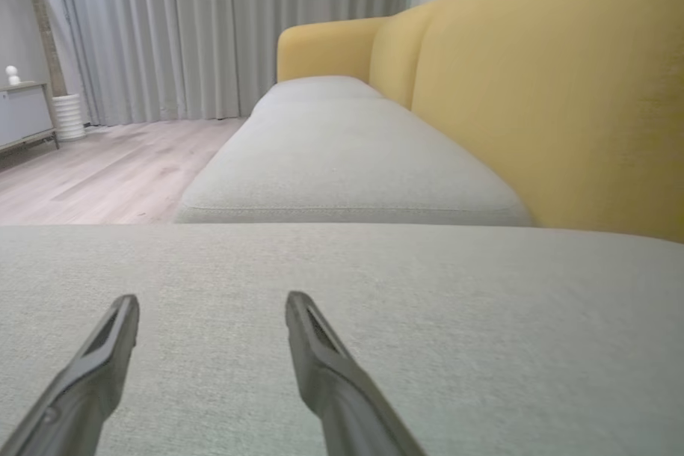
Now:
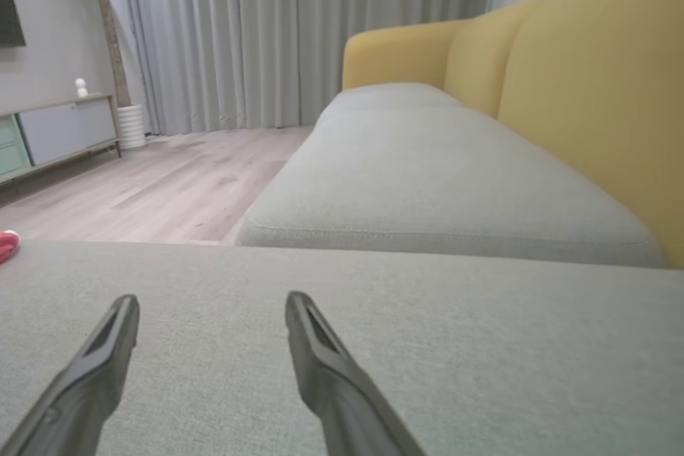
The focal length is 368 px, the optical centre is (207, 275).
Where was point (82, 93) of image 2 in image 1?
[14, 81]
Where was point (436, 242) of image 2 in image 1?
[346, 215]
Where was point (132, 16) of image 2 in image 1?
[65, 2]
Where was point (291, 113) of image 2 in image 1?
[231, 105]
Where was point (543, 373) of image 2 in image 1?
[402, 302]
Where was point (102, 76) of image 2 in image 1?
[35, 64]
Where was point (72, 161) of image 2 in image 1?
[7, 153]
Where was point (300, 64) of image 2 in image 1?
[237, 57]
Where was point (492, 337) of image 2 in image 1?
[367, 279]
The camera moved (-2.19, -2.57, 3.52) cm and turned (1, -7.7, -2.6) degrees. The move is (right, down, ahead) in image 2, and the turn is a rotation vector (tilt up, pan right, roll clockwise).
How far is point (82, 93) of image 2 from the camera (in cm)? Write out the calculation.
Same point in image 1: (14, 81)
Lens distortion: small
With the camera's turn undone = (14, 81) rotated by (-1, 7.7, 2.6) degrees = (83, 93)
Disparity in x = 83 - 82 = 1 px, too small to triangulate
Estimated depth ≈ 287.3 cm
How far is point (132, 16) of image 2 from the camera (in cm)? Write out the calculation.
Same point in image 1: (65, 2)
Lens distortion: too large to triangulate
Estimated depth ≈ 353.3 cm
